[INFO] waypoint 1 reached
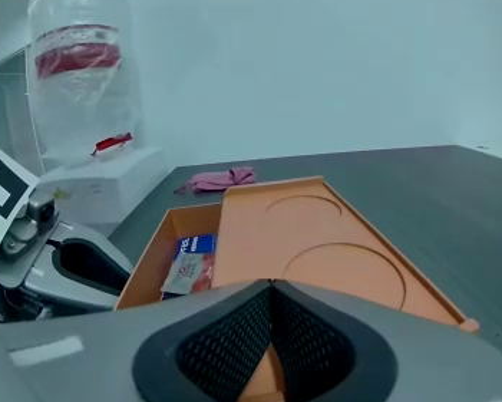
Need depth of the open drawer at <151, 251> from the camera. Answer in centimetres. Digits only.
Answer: 21.0
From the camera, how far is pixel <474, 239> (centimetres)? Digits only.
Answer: 21.4
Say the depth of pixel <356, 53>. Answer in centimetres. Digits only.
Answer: 55.9
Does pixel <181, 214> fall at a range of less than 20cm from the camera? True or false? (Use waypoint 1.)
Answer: False.
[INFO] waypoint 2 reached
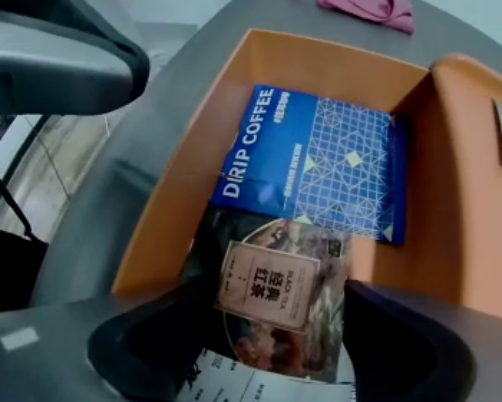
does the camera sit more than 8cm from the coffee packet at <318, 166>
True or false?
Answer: True.
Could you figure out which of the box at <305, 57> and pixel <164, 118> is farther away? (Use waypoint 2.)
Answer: pixel <164, 118>
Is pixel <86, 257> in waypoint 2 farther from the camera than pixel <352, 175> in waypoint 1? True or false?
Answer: False.
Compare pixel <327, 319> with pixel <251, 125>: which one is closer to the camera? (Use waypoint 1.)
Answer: pixel <327, 319>
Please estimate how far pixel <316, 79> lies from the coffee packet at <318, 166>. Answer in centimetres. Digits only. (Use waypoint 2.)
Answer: 6.1
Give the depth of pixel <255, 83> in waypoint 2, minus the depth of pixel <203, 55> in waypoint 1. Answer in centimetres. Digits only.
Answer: -41.9
